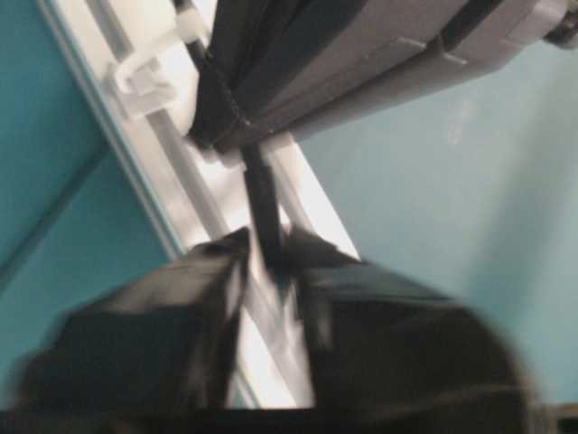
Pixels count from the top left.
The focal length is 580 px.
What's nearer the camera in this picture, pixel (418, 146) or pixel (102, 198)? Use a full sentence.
Looking at pixel (418, 146) and pixel (102, 198), the camera sits closer to pixel (102, 198).
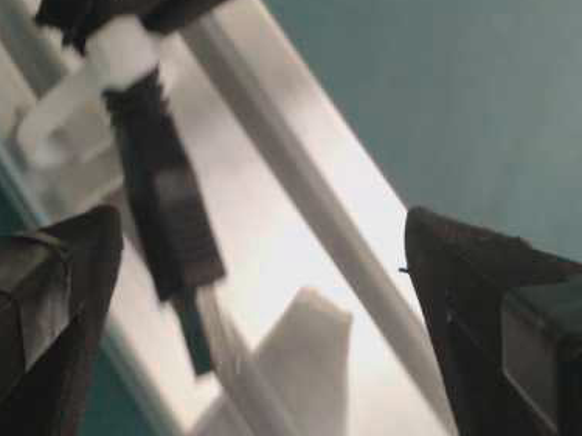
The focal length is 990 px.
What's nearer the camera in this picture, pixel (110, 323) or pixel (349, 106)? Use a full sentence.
Looking at pixel (110, 323) and pixel (349, 106), the camera sits closer to pixel (110, 323).
